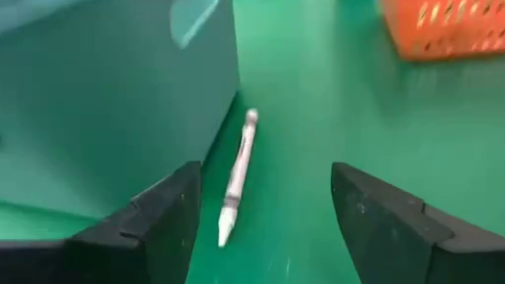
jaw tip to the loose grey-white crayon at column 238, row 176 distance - 2.8 inches.
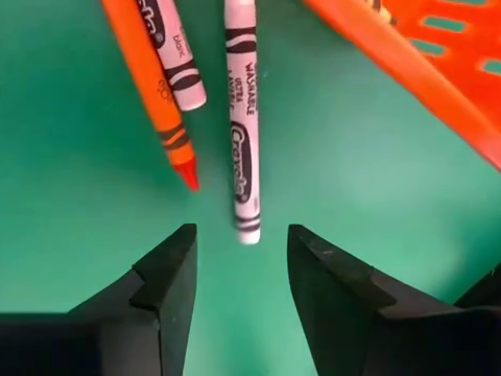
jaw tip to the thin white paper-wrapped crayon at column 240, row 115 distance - 1.6 inches.
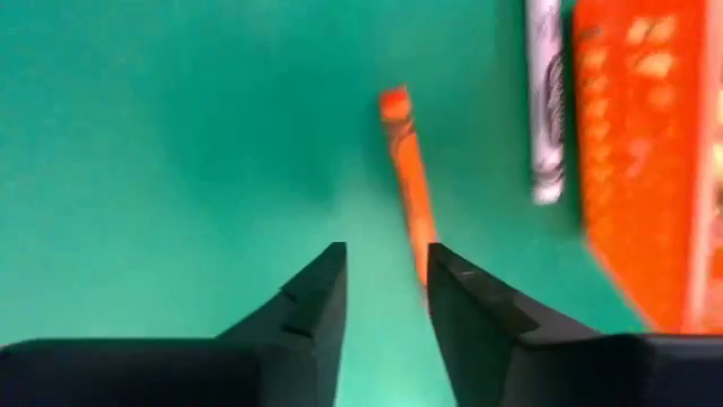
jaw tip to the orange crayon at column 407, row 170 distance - 1.3 inches.
